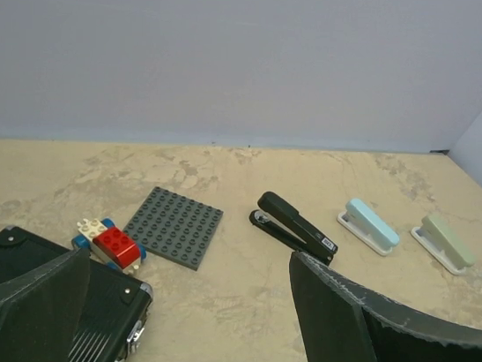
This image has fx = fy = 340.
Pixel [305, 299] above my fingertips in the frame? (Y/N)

N.

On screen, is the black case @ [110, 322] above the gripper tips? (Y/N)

N.

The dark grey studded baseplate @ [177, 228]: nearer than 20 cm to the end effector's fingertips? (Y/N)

N

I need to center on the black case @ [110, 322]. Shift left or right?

For the black case @ [110, 322], it's left.

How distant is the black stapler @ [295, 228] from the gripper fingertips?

41.9 cm from the fingertips.

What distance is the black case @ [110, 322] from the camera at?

Roughly 35.8 cm from the viewpoint.

